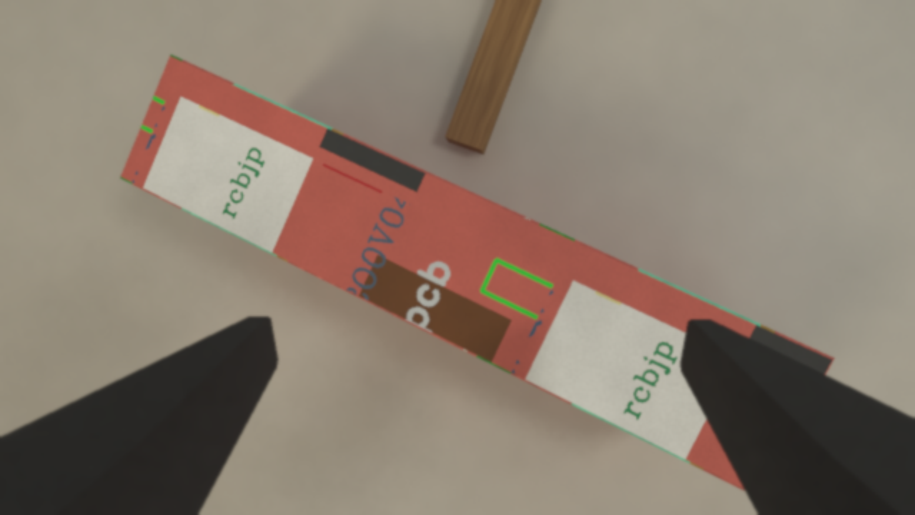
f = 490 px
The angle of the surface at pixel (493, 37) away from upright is 90 deg.
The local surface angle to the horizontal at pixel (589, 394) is 0 deg.
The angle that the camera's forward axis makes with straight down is 8 deg.
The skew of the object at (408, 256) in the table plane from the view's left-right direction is 25 deg.
